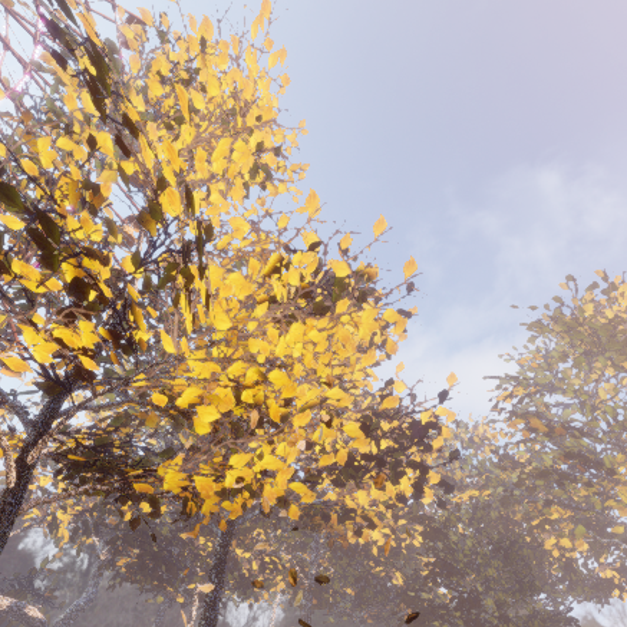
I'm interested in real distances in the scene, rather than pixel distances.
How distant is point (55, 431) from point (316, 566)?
44.8 m

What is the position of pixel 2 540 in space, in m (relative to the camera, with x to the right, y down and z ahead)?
(-6.00, 4.42, 8.86)

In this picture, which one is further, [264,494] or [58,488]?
[58,488]

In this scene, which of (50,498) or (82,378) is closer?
(82,378)

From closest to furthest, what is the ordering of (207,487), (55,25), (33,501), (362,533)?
(55,25) < (33,501) < (207,487) < (362,533)

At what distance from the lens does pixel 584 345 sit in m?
46.8

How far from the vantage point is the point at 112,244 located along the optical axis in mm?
14990

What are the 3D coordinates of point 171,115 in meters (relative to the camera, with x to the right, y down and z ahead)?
(-3.98, -5.55, 13.75)

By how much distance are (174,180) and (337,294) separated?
17.8ft

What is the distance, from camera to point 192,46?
13550 mm

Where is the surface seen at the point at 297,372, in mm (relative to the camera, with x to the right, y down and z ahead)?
(-295, 1240, 9354)

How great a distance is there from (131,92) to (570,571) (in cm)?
5727

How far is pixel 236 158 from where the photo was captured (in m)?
9.24

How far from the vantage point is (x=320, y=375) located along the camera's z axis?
1240 cm

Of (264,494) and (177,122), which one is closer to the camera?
(264,494)

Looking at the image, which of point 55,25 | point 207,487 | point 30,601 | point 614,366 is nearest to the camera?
point 55,25

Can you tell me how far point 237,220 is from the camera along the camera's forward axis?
11.3 metres

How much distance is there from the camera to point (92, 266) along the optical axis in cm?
799

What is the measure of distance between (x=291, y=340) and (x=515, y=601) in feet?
131

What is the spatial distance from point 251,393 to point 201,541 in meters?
40.2

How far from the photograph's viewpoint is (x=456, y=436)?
70607 millimetres

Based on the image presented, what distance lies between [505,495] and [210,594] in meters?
37.2

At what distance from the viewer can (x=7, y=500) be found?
9266 millimetres
